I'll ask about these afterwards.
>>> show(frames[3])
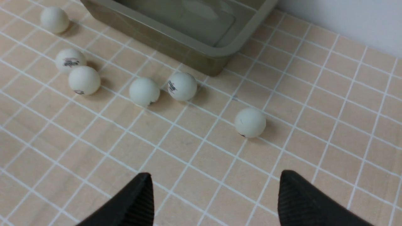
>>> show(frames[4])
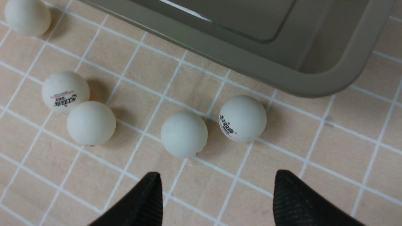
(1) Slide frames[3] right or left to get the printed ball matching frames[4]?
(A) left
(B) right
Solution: (B)
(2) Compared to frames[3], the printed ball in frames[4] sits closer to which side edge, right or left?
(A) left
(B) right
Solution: (B)
